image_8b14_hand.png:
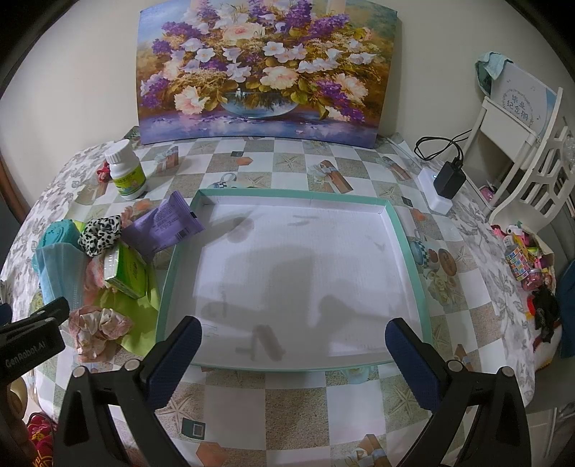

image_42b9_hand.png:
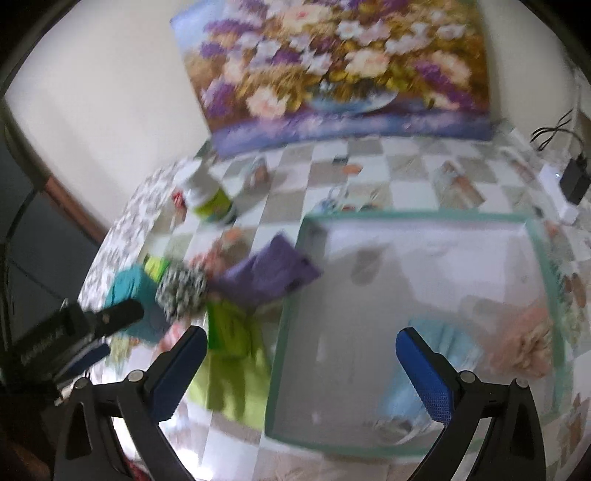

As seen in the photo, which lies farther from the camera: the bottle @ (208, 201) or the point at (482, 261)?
The bottle @ (208, 201).
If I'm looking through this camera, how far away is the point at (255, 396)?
Approximately 19.3 cm.
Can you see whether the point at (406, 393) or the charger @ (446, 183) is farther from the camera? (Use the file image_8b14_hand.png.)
The charger @ (446, 183).
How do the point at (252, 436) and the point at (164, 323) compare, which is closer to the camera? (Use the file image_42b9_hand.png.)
The point at (252, 436).
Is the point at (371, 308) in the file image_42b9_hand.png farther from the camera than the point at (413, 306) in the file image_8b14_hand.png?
Nope.
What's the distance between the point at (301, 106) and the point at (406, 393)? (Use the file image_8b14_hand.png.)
Approximately 53.8 cm.
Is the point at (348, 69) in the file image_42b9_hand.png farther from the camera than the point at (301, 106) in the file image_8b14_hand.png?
Nope.
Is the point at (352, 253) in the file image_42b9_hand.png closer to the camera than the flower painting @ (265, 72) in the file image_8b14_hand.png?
Yep.
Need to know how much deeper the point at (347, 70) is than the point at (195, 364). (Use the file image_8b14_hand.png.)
Approximately 15.6 cm.
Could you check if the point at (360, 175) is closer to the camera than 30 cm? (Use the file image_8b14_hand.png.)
Nope.
